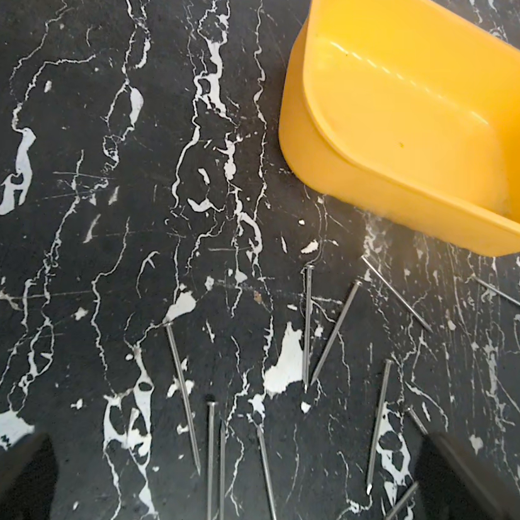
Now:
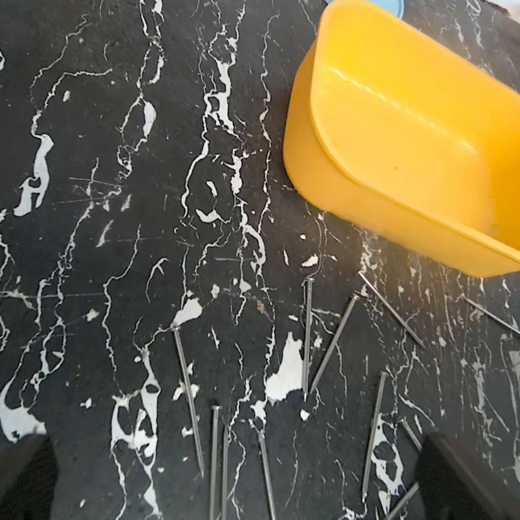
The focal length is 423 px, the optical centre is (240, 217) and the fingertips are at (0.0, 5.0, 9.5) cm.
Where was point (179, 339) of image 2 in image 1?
[172, 334]
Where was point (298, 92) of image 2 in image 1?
[293, 69]
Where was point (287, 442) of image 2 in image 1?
[287, 435]
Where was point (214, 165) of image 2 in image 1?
[206, 151]
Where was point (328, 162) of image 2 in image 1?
[323, 144]
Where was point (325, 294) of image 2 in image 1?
[326, 281]
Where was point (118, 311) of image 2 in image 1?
[107, 308]
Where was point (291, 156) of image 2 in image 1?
[286, 138]
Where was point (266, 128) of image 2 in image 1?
[261, 109]
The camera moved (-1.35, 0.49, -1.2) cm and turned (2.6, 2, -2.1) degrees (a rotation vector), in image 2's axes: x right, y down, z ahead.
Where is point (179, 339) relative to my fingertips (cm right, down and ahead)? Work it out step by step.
In image 1: (172, 334)
Lens distortion: small
Corrected for the turn = (172, 334) rotated by (-2.6, -2, 2.1) degrees = (151, 353)
Disparity in x = 151 − 179 = -28 px
Pixels from centre = 151 − 240 = -89 px
Depth = (focal length × move right − pixels from centre × move ahead) ÷ disparity = (423 × (-1.35) − (-89) × (-1.2)) ÷ (-28) = (-571.05 − 106.8) ÷ (-28) = -677.85 ÷ (-28) = 24.2 cm
Right of the camera ≈ -3.5 cm
Down from the camera ≈ 6.5 cm
From the fingertips = (right, down, depth) − fingertips = (-3.5, 6.5, 24.2) − (0.0, 5.0, 9.5) = (-3.5, 1.5, 14.7) cm
Would closing now pinch that exact spot? no
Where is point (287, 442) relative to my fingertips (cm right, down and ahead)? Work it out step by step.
In image 1: (287, 435)
Lens distortion: small
Corrected for the turn = (287, 435) rotated by (-2.6, -2, 2.1) degrees = (265, 461)
Disparity in x = 265 − 287 = -22 px
Pixels from centre = 265 − 240 = 25 px
Depth = (focal length × move right − pixels from centre × move ahead) ÷ disparity = (423 × (-1.35) − 25 × (-1.2)) ÷ (-22) = (-571.05 − (-30)) ÷ (-22) = -541.05 ÷ (-22) = 24.6 cm
Right of the camera ≈ 2.7 cm
Down from the camera ≈ 12.3 cm
From the fingertips = (right, down, depth) − fingertips = (2.7, 12.3, 24.6) − (0.0, 5.0, 9.5) = (2.7, 7.3, 15.1) cm
Would closing now pinch that exact spot? no
